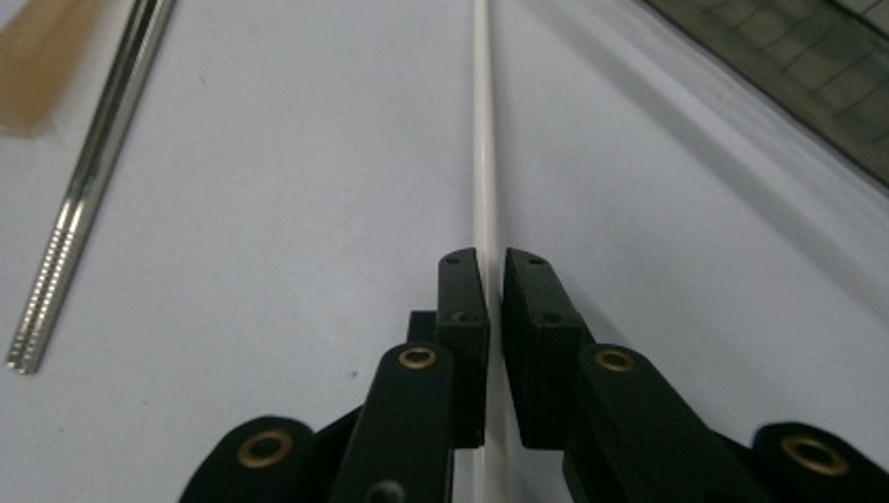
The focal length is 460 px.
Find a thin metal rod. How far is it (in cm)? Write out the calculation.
Position in the image: (139, 26)
Edges: (71, 177), (103, 189)
Size in the image = √((103 - 71)² + (189 - 177)²) = 34 px
Physical size ≈ 1.1 cm
Distance = focal length × physical size / size in the image = 460 × 1.1 / 34 = 14.9 cm
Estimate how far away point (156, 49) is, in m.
0.16
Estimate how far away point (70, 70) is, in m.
0.16
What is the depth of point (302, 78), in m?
0.15
